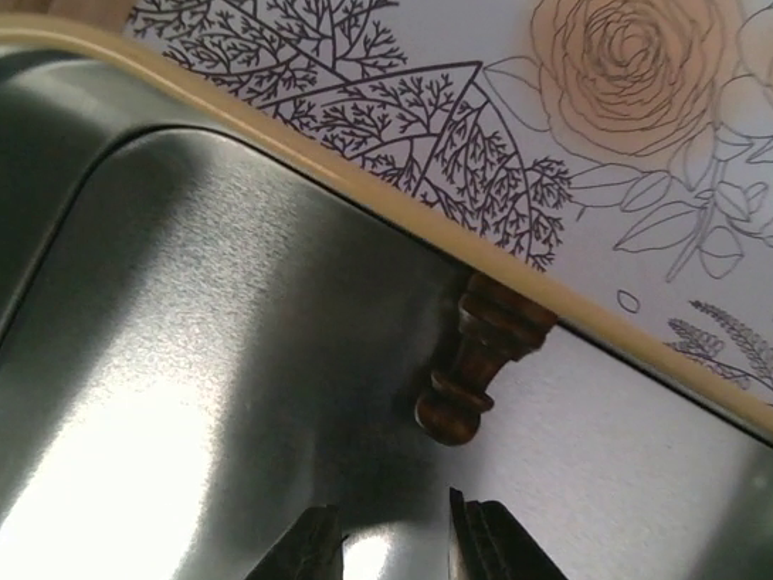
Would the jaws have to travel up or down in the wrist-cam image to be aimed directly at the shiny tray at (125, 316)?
up
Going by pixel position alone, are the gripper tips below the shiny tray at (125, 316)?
Yes.
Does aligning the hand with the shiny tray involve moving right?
No.
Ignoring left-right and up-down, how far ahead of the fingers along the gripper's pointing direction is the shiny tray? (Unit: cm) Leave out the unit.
2.1
